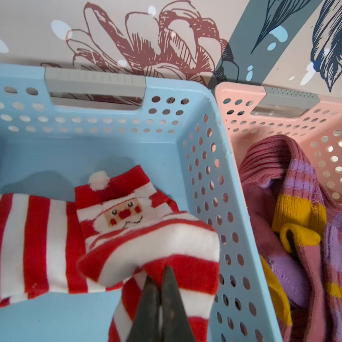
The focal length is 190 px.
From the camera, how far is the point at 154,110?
19.6 centimetres

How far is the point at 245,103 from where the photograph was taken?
0.732 feet

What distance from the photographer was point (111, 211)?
0.177m

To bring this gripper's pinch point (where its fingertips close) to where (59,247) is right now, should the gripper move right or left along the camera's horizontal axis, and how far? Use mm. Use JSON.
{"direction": "left", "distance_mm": 84}

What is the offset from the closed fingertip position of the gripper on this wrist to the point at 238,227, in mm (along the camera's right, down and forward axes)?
(58, -8, 56)

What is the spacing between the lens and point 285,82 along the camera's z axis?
315mm

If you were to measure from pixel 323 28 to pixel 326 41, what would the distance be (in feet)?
0.081

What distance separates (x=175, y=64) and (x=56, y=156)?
0.593 ft

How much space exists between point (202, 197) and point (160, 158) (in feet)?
0.232

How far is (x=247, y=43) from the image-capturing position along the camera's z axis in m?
0.246

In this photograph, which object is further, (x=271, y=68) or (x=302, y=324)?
(x=271, y=68)

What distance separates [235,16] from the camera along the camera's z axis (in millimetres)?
216

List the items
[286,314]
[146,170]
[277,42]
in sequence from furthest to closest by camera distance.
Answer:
[277,42] > [146,170] > [286,314]

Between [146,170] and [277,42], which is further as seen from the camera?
[277,42]

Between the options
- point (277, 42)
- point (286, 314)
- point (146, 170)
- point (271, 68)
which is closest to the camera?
point (286, 314)

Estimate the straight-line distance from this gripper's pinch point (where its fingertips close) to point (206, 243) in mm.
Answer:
29

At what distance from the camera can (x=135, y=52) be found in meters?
0.226

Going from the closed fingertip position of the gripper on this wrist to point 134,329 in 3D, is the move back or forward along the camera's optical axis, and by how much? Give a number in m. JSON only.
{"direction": "back", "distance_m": 0.034}

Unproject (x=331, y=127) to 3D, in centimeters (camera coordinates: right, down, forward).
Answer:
(22.3, -5.8, 28.5)

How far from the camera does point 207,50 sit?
0.800 ft

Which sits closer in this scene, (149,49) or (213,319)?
(213,319)

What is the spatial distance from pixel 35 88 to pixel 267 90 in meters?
0.227

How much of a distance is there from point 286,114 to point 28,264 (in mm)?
311

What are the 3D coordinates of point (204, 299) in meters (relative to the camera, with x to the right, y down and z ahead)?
(0.015, 0.057, 0.093)

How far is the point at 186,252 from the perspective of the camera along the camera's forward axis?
9.7cm

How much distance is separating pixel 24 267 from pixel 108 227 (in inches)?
2.57

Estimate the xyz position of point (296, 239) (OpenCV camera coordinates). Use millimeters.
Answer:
(113, 59, 186)
